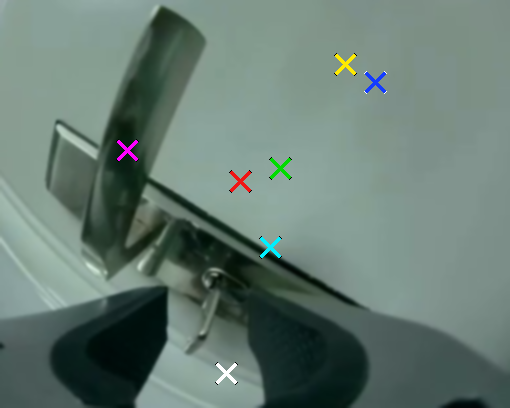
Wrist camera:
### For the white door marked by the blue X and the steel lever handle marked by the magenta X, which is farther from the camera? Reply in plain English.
The white door lies farther out.

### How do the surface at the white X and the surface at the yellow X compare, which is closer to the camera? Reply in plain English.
the surface at the yellow X

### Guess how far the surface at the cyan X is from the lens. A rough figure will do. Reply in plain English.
Roughly 5 inches.

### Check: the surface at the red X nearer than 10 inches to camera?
yes

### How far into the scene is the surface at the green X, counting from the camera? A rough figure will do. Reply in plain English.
Approximately 5 inches.

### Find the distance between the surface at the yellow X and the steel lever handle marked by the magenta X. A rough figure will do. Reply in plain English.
Roughly 5 inches in a straight line.

